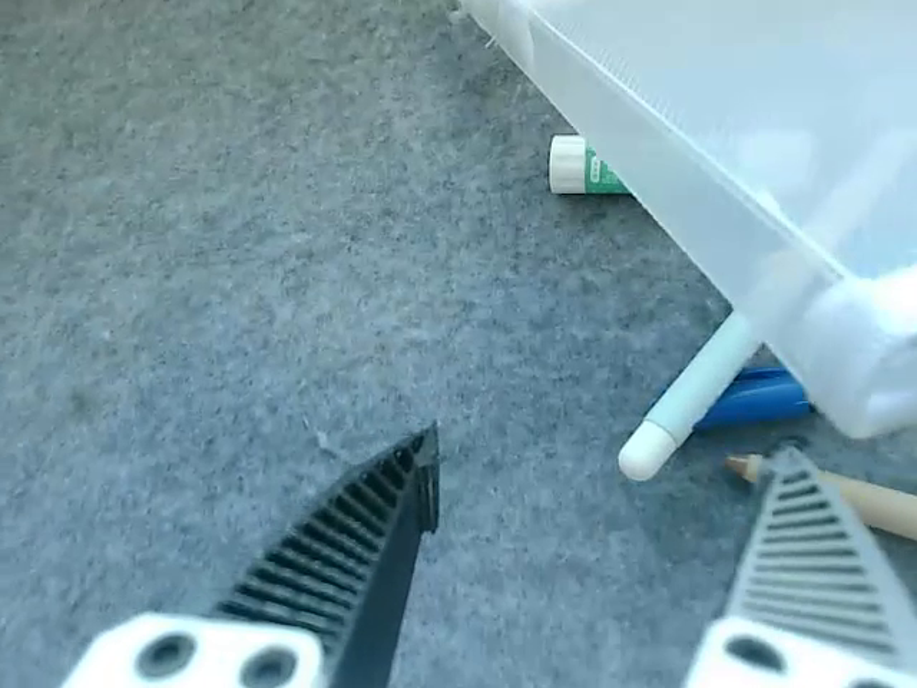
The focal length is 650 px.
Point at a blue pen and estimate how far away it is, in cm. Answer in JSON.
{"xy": [755, 400], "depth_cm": 19.4}
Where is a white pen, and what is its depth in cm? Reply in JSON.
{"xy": [695, 394], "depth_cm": 18.9}
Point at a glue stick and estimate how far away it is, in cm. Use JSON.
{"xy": [585, 165], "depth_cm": 23.1}
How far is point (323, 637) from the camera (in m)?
0.08
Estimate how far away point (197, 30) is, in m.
0.32
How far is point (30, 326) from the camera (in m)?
0.28
